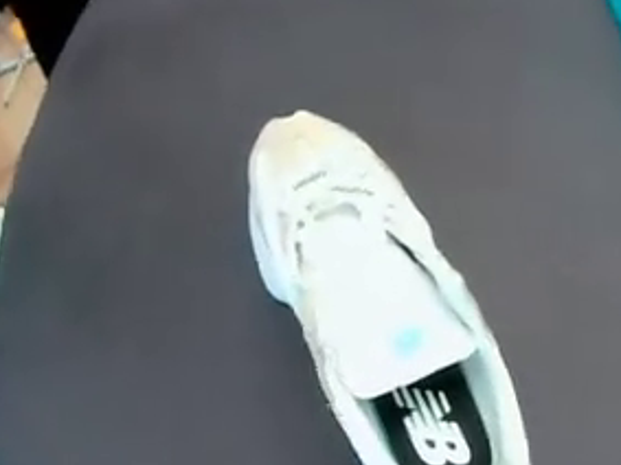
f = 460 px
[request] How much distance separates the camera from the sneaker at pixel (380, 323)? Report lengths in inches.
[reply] Approx. 8.7 inches
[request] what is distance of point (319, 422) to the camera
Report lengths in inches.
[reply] Approx. 11.2 inches
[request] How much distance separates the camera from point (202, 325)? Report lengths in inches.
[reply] Approx. 12.6 inches
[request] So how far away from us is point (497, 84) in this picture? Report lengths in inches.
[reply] Approx. 15.3 inches
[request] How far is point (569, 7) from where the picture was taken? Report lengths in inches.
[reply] Approx. 17.3 inches
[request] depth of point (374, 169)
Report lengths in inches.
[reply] Approx. 10.8 inches
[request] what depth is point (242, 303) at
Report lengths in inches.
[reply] Approx. 12.8 inches
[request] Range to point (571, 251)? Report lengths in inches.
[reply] Approx. 12.4 inches
